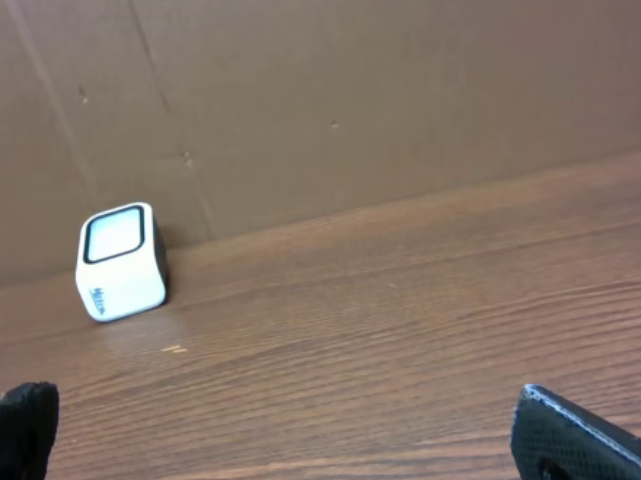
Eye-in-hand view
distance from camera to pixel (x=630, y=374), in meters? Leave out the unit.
0.316

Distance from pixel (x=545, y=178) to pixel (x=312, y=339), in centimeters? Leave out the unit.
37.4

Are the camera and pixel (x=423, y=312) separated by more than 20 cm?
Yes

